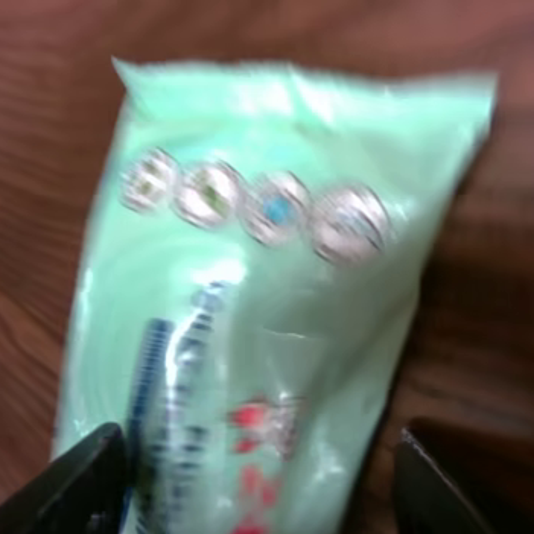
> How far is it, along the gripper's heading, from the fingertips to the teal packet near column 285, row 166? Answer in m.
Around 0.020 m to go.
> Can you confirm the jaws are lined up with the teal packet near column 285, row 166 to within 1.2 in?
no
